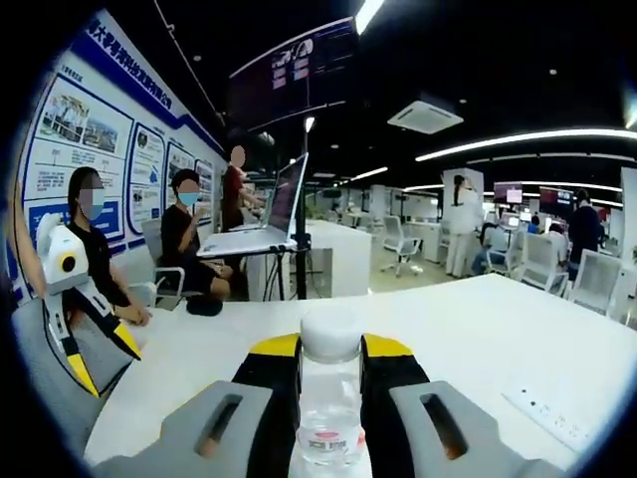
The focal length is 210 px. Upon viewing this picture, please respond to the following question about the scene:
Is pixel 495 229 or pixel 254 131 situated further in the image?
pixel 495 229

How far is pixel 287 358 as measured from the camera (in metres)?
0.079

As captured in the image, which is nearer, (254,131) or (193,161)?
(254,131)

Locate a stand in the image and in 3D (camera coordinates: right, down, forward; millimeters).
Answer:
[303,269], at (-92, 93, 753)

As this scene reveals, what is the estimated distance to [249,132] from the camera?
0.656 m

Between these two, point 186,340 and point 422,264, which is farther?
point 422,264

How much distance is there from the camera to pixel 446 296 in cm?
55.3

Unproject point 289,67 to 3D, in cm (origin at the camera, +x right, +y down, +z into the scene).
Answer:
(-12.8, -57.1, 49.3)

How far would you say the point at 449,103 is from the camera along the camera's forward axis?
84.87 inches

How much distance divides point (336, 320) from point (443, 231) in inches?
165.51

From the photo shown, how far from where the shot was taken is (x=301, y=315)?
18.35 inches

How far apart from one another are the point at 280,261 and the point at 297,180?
1094mm

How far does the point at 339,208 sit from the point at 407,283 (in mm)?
2932

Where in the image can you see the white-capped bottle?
(329, 398)

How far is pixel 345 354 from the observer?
95 mm

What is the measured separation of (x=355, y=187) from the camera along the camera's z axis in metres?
5.155

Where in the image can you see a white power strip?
[542,403]

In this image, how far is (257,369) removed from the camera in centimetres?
6.6

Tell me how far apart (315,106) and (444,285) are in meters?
0.699

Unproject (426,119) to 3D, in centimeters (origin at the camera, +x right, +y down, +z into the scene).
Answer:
(151.3, -191.1, 258.7)
